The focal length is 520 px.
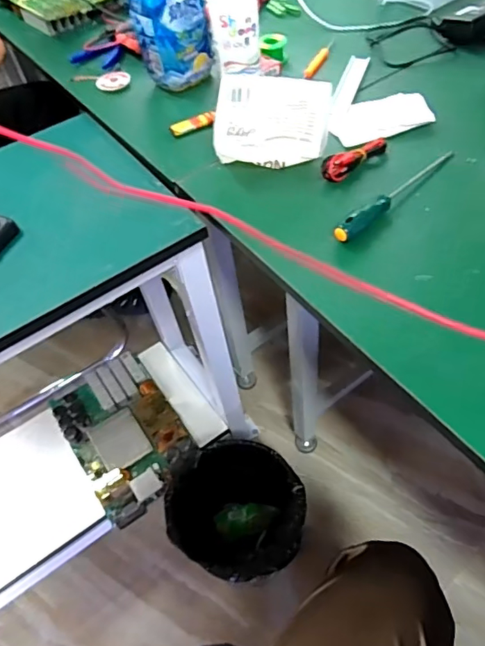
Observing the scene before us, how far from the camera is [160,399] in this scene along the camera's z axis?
1143mm

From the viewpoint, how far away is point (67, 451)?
1109 mm

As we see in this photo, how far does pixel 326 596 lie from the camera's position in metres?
0.579

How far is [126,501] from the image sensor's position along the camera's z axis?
102.8cm

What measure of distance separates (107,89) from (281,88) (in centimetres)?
36.0

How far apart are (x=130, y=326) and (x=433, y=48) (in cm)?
106.6

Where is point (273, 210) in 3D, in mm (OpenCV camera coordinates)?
(40, -140, 656)

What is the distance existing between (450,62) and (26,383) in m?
1.236

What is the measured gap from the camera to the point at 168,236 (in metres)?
0.670

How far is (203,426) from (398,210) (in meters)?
0.667

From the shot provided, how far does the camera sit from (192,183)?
702 millimetres

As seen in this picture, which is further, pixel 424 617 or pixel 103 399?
pixel 103 399

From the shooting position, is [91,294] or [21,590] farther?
[21,590]

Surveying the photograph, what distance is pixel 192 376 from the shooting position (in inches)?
48.35

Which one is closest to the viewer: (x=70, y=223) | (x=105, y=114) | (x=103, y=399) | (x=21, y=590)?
(x=70, y=223)

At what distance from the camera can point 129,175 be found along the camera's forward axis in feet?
2.420

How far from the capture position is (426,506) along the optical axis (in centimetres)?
112.8

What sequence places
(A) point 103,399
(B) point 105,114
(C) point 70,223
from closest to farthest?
(C) point 70,223
(B) point 105,114
(A) point 103,399

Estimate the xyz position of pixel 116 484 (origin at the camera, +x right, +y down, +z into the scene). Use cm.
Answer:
(-24.9, 32.3, 104.9)

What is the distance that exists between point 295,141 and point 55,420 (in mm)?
812

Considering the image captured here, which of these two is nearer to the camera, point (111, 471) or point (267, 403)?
point (111, 471)

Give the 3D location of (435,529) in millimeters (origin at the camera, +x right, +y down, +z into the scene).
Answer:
(416, 446, 1080)

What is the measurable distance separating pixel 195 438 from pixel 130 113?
0.630 m
